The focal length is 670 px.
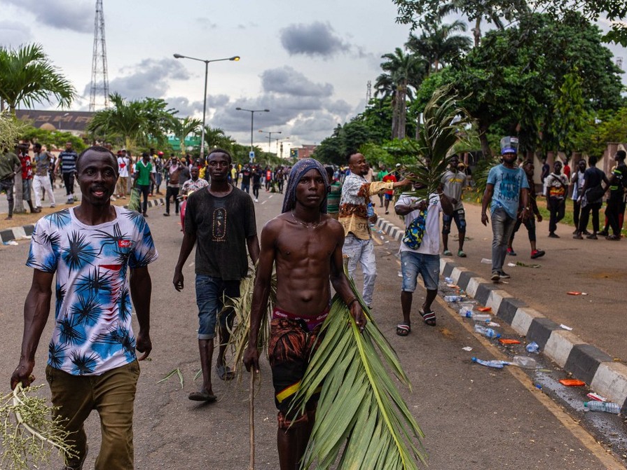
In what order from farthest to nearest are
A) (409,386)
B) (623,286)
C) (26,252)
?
(26,252)
(623,286)
(409,386)

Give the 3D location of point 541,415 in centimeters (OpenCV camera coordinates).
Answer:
(162, 128, 474)

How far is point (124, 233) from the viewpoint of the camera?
2962 mm

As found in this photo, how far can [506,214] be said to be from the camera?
29.4ft

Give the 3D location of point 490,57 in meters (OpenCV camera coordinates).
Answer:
(2.93, -2.94, 11.04)

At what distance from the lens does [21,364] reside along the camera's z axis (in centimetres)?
275

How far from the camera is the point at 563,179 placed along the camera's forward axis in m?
14.0

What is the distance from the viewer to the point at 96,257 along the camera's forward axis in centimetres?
288

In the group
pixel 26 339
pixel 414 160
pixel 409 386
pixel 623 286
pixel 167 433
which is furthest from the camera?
pixel 623 286

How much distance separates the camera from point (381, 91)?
70450mm

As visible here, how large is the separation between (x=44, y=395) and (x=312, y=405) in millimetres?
2438

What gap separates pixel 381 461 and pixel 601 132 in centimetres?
3512

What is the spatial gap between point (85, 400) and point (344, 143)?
74.6m

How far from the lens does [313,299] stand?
3.44 meters

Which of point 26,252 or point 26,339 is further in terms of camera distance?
point 26,252

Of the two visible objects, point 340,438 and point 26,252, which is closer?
point 340,438

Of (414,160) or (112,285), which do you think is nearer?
(112,285)

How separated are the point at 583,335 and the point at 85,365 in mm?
5113

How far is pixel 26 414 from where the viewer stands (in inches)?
99.4

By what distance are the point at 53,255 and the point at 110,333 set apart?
1.37ft

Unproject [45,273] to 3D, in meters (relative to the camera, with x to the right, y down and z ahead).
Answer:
(-1.16, 0.17, 2.88)

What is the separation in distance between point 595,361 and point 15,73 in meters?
14.4

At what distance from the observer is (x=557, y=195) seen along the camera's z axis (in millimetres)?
13966
